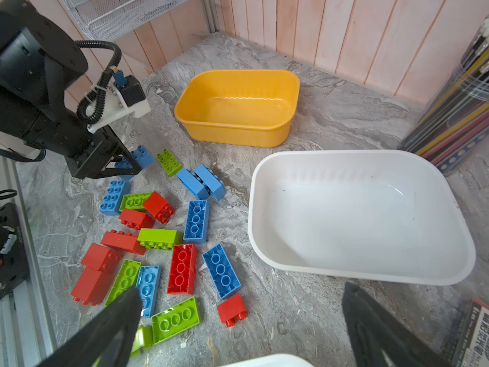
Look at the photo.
**Question:** When the mustard yellow container at pixel (235, 106) is the comparison point, does the lime green brick at pixel (153, 239) sit closer to the camera or farther from it?
A: closer
B: farther
**Answer:** A

**Question:** With the gripper held fixed, is a leftward move what the white container at pixel (351, 213) needs to line up with it?
A: No
B: Yes
**Answer:** B

**Question:** Judging by the image, which way, down or up, should the mustard yellow container at pixel (235, 106) go to reach the white container at pixel (351, 213)?
A: down
B: up
**Answer:** A

**Question:** in the photo, does the mustard yellow container at pixel (235, 106) have to go down or up to get to the lime green brick at pixel (153, 239)?
A: up
B: down
**Answer:** B

**Question:** To get the lime green brick at pixel (153, 239) over to the mustard yellow container at pixel (235, 106), would it have to go right or left in the image?
A: right
B: left
**Answer:** A

**Question:** The mustard yellow container at pixel (235, 106) is staying where it is; to get the white container at pixel (351, 213) there, must it go farther from the camera or closer to it?
A: closer
B: farther
**Answer:** B

